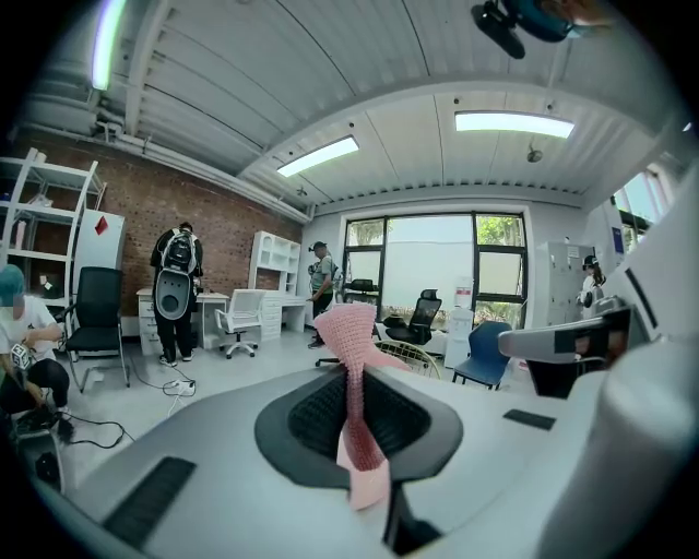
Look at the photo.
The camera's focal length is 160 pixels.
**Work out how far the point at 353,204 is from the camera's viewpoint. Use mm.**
3197 mm.

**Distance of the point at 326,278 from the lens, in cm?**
The camera is 242.7 cm from the point at 326,278.

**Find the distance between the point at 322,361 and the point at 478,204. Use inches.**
roughly 132.4 in

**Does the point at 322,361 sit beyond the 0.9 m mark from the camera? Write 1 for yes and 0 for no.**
1

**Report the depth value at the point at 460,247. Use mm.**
It's 2564 mm away.

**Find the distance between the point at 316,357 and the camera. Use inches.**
85.3 in from the camera.

